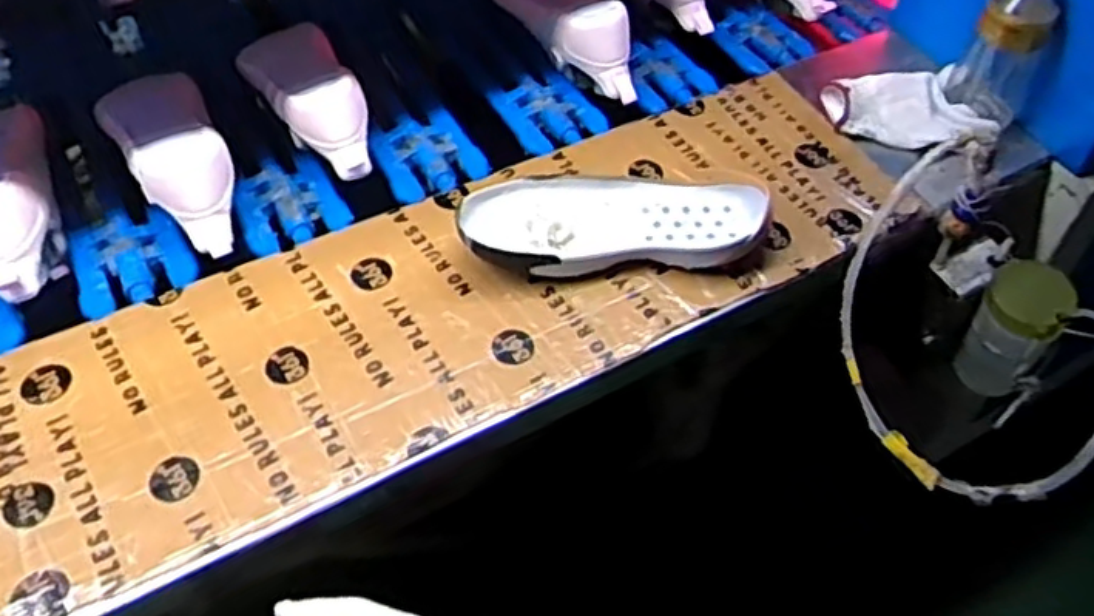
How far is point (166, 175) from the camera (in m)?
0.794
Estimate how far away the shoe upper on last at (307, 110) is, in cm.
91.3
